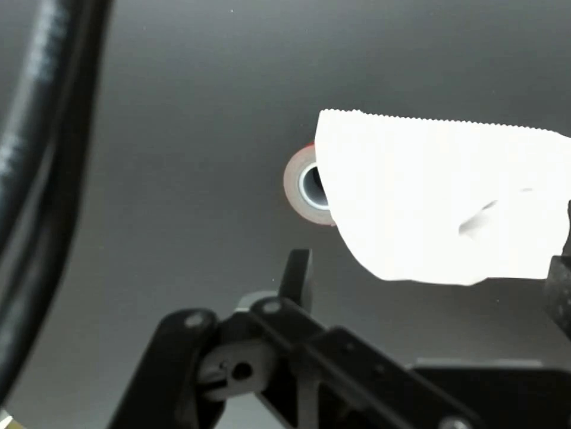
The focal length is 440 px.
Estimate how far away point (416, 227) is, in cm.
28.8
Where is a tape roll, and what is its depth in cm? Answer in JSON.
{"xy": [294, 192], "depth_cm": 27.8}
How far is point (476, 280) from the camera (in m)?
0.297
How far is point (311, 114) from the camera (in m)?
0.277
